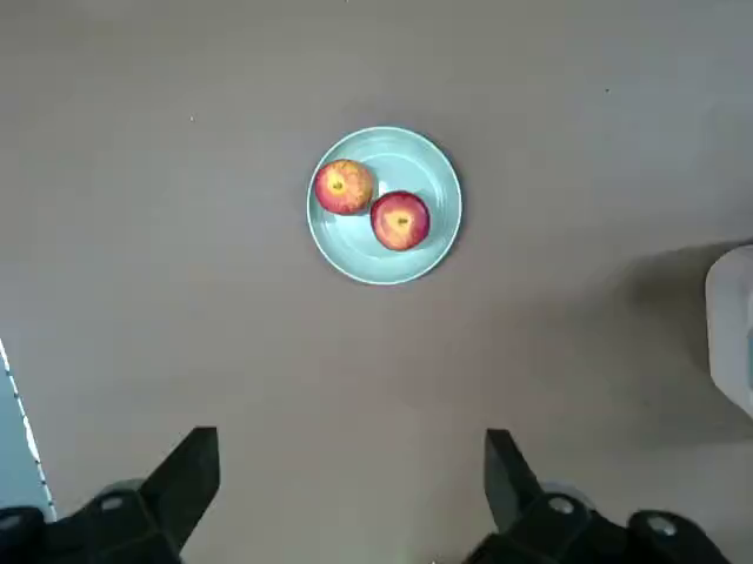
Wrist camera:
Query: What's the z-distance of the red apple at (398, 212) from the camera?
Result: About 21.3 inches.
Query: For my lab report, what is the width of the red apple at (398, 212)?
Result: About 2.7 inches.
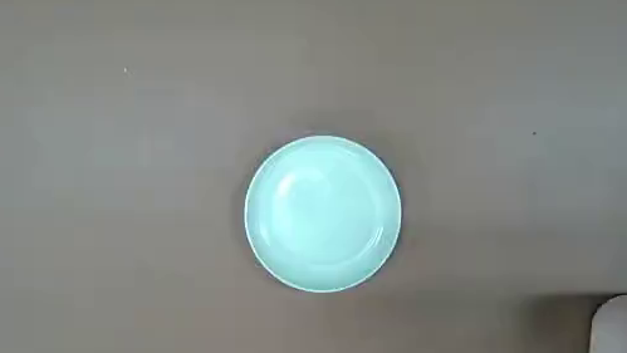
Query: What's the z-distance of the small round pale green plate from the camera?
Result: About 24.8 inches.
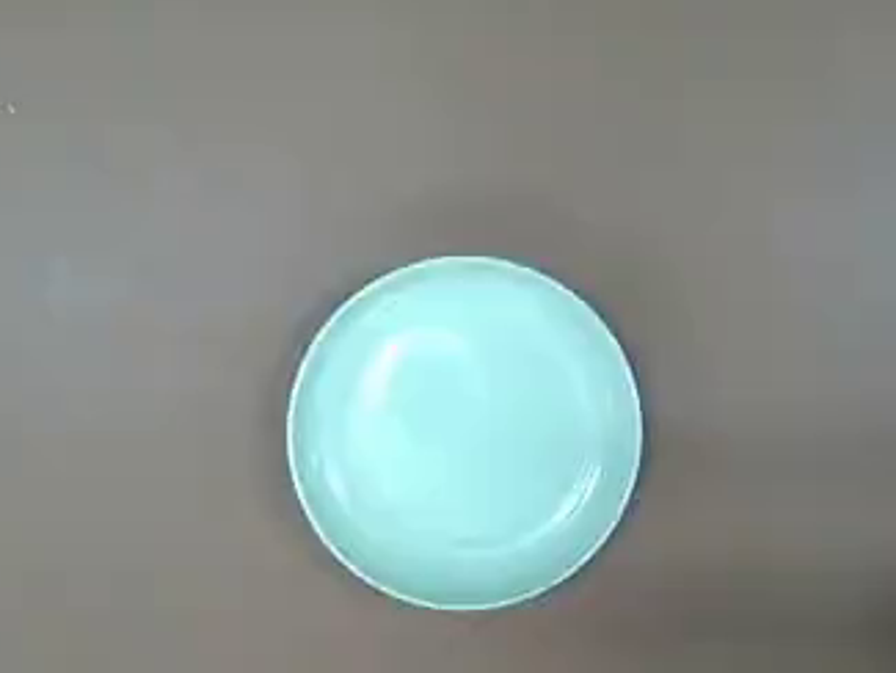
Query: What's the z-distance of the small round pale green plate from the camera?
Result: About 24.2 inches.
